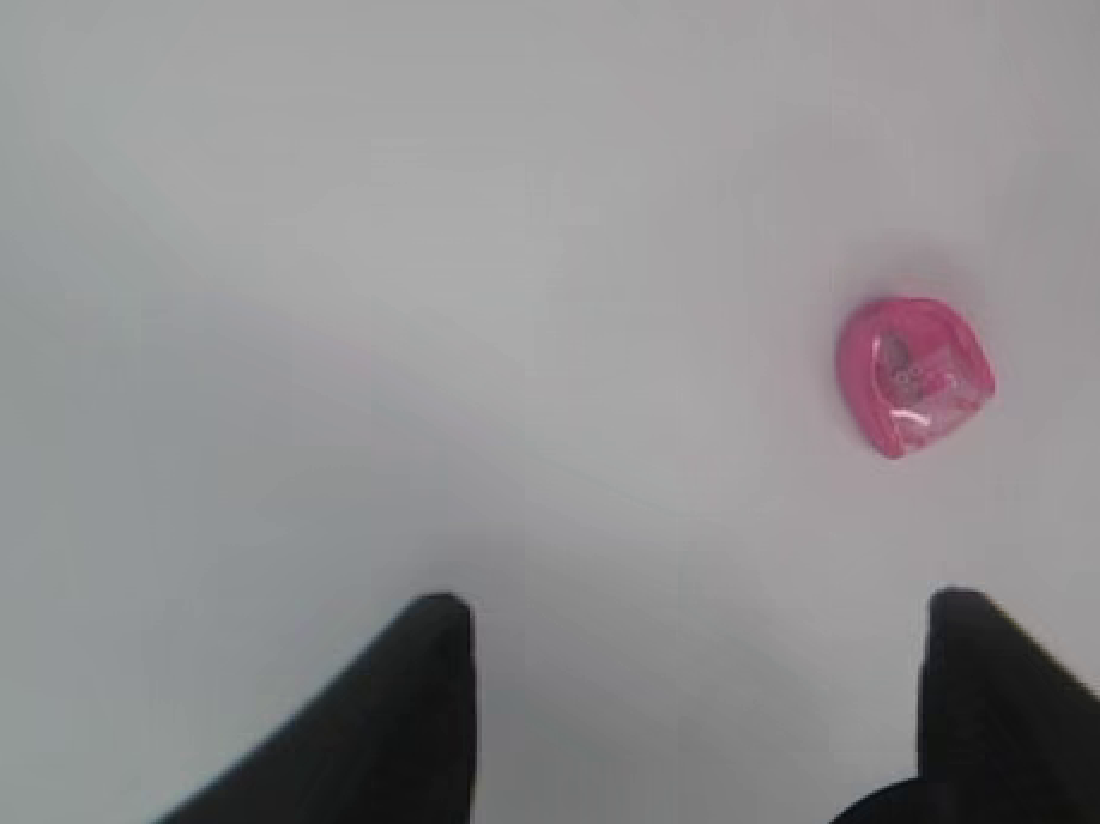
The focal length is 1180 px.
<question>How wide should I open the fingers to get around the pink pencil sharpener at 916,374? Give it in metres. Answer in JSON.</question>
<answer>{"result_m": 0.038}</answer>
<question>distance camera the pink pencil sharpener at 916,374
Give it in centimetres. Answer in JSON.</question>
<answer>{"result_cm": 31.3}</answer>
